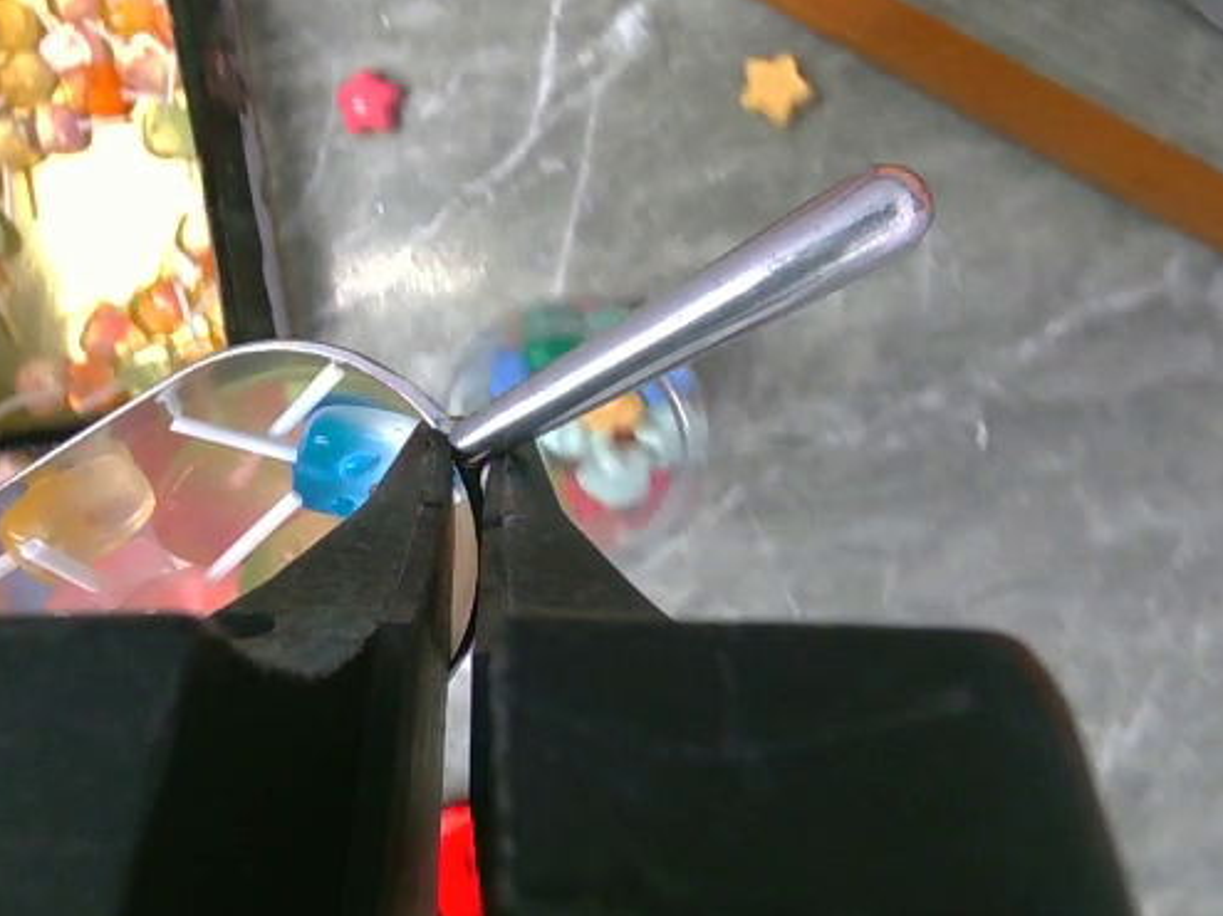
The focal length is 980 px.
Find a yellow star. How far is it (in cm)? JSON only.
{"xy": [778, 90], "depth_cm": 32.7}
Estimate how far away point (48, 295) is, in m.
0.382
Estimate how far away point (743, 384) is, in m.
0.345
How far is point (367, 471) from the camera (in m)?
0.146
